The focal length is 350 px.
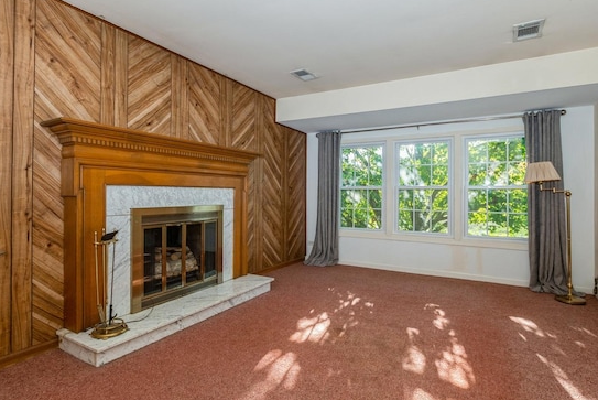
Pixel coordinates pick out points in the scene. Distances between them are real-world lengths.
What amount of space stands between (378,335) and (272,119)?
333 centimetres

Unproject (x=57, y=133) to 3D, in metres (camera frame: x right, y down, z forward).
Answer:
(-1.73, -0.48, 2.52)

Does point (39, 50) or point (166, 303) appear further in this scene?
point (166, 303)

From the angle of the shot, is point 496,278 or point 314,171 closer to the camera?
point 496,278

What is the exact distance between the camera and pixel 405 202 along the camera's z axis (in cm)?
529

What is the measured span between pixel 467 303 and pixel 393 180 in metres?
2.22

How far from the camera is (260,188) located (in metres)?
4.86

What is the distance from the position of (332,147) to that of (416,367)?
3817 mm

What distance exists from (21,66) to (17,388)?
2042mm

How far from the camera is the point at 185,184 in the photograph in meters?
3.41

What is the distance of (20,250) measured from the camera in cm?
240

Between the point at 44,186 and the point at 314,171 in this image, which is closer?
the point at 44,186

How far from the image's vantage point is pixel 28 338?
246 cm

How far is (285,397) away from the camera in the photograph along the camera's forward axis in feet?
6.50

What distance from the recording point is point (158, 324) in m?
2.73

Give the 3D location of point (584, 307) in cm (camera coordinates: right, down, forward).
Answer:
(291, 110, 348)

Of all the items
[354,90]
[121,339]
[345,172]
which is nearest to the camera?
[121,339]

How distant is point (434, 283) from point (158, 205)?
11.4ft

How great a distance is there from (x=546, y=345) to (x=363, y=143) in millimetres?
3652

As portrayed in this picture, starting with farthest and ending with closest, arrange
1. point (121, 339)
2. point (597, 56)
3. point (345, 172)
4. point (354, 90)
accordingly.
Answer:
point (345, 172) > point (354, 90) > point (597, 56) > point (121, 339)

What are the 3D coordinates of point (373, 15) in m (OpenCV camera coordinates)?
(0.59, -1.45, 2.68)

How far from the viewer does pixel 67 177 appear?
8.38ft

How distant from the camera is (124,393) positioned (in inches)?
79.4
